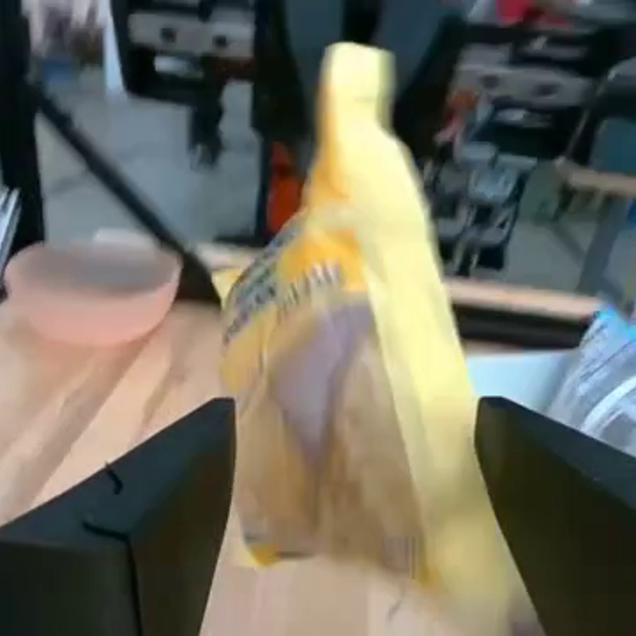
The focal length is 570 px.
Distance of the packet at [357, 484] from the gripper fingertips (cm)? Something like 1.6 cm.
